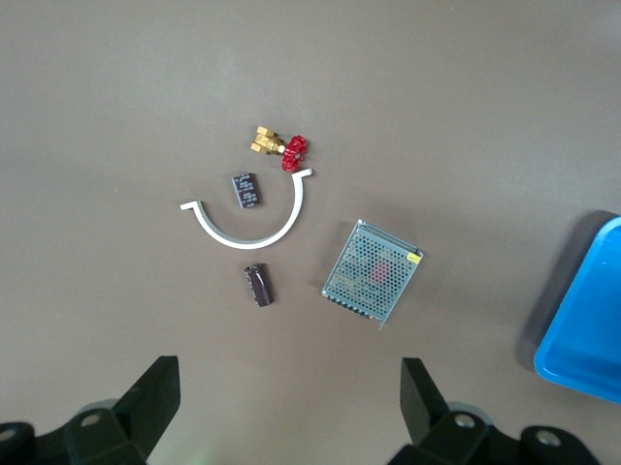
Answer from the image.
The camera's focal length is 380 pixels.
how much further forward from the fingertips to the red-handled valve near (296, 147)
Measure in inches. Roughly 13.9 in ahead of the tips.
